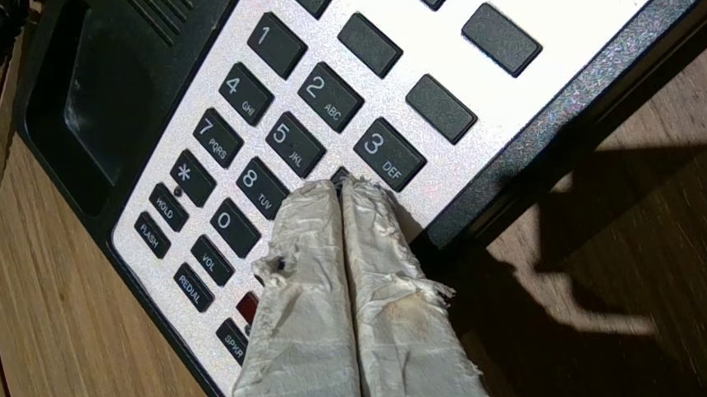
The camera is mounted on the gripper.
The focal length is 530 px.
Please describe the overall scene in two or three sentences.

A desk telephone with dark keys on a pale faceplate lies at an angle on a brown wooden surface. Two gripper fingers covered in worn, whitish material extend from the bottom of the view over the keypad, hiding some of the keys. Strong light falls on the telephone, and dark shadows lie across the surface on the right.

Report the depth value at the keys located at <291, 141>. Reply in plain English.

133mm.

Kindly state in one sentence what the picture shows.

The picture shows a close view of a gripper with tattered, whitish fingers positioned over the keypad of a desk telephone.

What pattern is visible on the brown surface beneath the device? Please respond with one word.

Woodgrain

